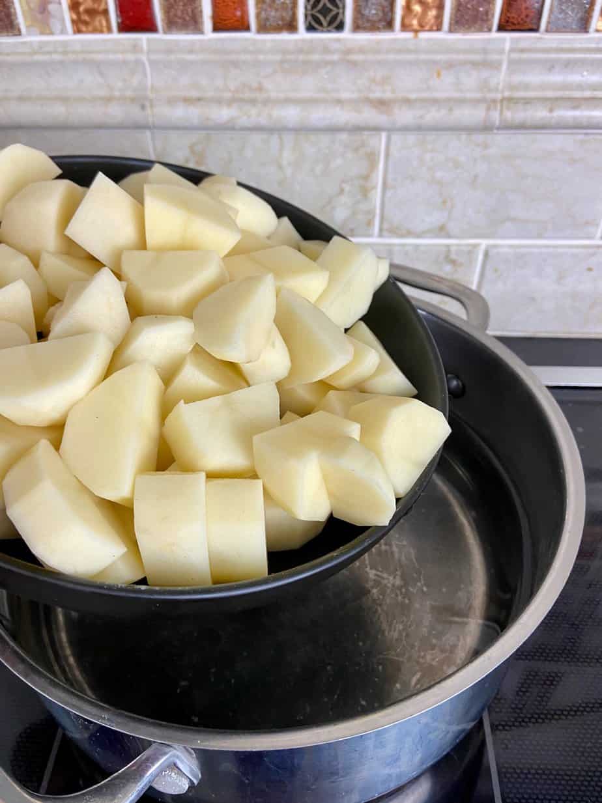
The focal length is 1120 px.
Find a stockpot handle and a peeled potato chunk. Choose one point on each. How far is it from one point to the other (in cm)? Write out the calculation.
Stockpot handle: at (446, 289), depth ≈ 58.4 cm
Peeled potato chunk: at (115, 433), depth ≈ 45.4 cm
Difference across the image ≈ 16.7 cm
Depth difference = 58.4 - 45.4 = 13.0 cm
Total distance = sqrt(difference across the image^2 + depth difference^2) = sqrt(16.7^2 + 13.0^2) = 21.2 cm
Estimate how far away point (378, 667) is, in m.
0.520
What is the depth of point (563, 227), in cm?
65.4
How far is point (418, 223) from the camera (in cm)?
65.3
